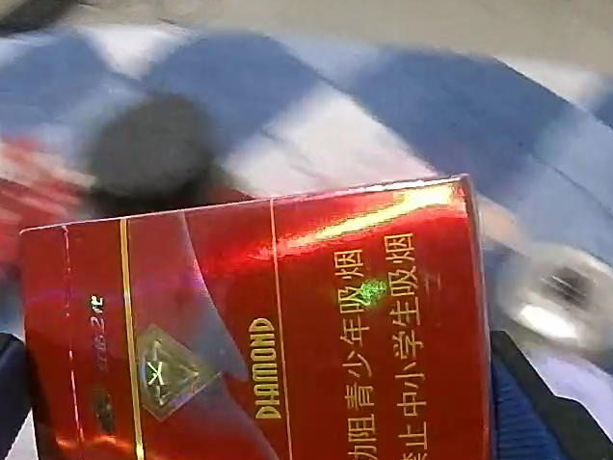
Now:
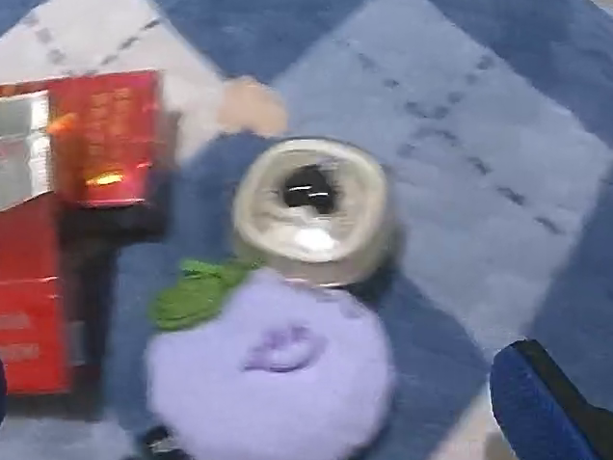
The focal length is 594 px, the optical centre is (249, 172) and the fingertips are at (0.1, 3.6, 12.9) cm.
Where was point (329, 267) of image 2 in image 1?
[585, 346]
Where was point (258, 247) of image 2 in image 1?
[535, 331]
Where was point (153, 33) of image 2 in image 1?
[389, 151]
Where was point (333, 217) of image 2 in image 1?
[588, 310]
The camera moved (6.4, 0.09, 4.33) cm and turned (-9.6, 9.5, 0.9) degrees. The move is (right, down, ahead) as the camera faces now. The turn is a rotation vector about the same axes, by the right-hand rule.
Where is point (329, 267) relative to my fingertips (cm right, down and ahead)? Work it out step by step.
In image 1: (585, 346)
Lens distortion: too large to triangulate
Depth: about 15.9 cm
Right of the camera = (x - centre x) * depth / focal length = (329 - 249) * 15.9 / 594 = 2.1 cm
Down from the camera = (y - centre y) * depth / focal length = (267 - 172) * 15.9 / 594 = 2.5 cm
From the fingertips = (right, down, depth) - fingertips = (2.1, 2.5, 15.9) - (0.1, 3.6, 12.9) = (2.0, -1.1, 3.0) cm
Between the fingers? no
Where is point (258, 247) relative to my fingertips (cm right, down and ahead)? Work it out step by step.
In image 1: (535, 331)
Lens distortion: too large to triangulate
Depth: about 16.6 cm
Right of the camera = (x - centre x) * depth / focal length = (258 - 249) * 16.6 / 594 = 0.3 cm
Down from the camera = (y - centre y) * depth / focal length = (247 - 172) * 16.6 / 594 = 2.1 cm
From the fingertips = (right, down, depth) - fingertips = (0.3, 2.1, 16.6) - (0.1, 3.6, 12.9) = (0.2, -1.5, 3.7) cm
Between the fingers? no
